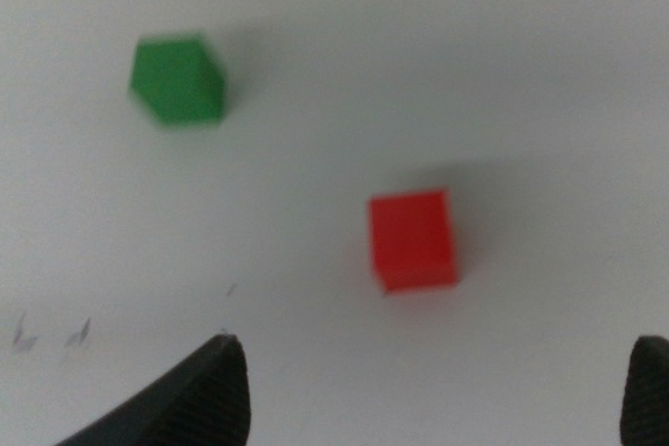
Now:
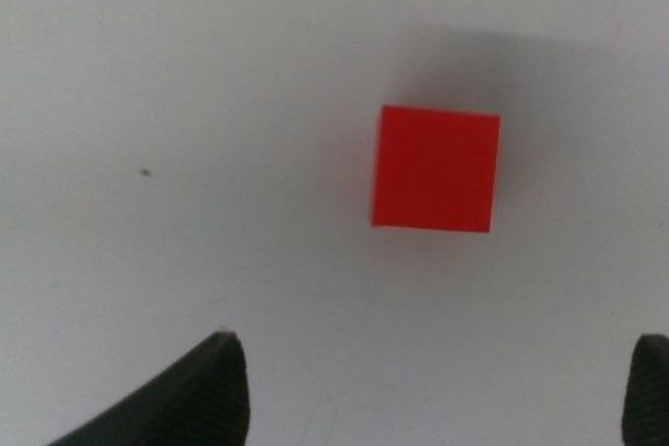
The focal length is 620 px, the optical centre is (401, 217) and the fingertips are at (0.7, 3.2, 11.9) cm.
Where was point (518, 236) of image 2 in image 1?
[497, 286]
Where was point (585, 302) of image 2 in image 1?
[565, 327]
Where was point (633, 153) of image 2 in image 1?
[567, 216]
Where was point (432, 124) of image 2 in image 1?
[401, 201]
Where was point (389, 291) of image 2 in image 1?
[407, 342]
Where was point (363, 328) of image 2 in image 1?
[392, 374]
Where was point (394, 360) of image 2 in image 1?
[422, 396]
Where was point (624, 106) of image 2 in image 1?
[550, 189]
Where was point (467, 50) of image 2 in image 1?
[430, 176]
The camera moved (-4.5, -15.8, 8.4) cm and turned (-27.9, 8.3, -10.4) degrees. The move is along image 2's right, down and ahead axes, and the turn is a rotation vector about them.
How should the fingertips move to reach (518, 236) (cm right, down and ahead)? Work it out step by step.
Same point in image 1: (497, 286)
Lens distortion: small
Without the rotation = (497, 286) rotated by (27.9, -8.3, 10.4) degrees = (422, -16)
Shift in y = -16 − 236 = -252 px
Pixels from centre = -16 − 217 = -233 px
Depth = (focal length × move down − pixels from centre × move ahead) ÷ shift = (620 × (-15.8) − (-233) × 8.4) ÷ (-252) = (-9796 − (-1957.2)) ÷ (-252) = -7838.8 ÷ (-252) = 31.1 cm
Right of the camera = (x − centre x) × depth ÷ focal length = (518 − 401) × 31.1 ÷ 620 = 5.9 cm
Down from the camera = (y − centre y) × depth ÷ focal length = (236 − 217) × 31.1 ÷ 620 = 1.0 cm
Offset = (right, down, depth) − fingertips = (5.9, 1.0, 31.1) − (0.7, 3.2, 11.9) = (5.2, -2.2, 19.2) cm
Between the fingers? no
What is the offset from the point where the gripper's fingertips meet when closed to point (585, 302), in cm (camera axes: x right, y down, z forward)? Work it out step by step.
Same point in image 1: (565, 327)
Lens distortion: small
Without the rotation = (565, 327) rotated by (27.9, -8.3, 10.4) degrees = (479, 40)
Shift in y = 40 − 302 = -262 px
Pixels from centre = 40 − 217 = -177 px
Depth = (focal length × move down − pixels from centre × move ahead) ÷ shift = (620 × (-15.8) − (-177) × 8.4) ÷ (-262) = (-9796 − (-1486.8)) ÷ (-262) = -8309.2 ÷ (-262) = 31.7 cm
Right of the camera = (x − centre x) × depth ÷ focal length = (585 − 401) × 31.7 ÷ 620 = 9.4 cm
Down from the camera = (y − centre y) × depth ÷ focal length = (302 − 217) × 31.7 ÷ 620 = 4.3 cm
Offset = (right, down, depth) − fingertips = (9.4, 4.3, 31.7) − (0.7, 3.2, 11.9) = (8.7, 1.1, 19.8) cm
Between the fingers? no
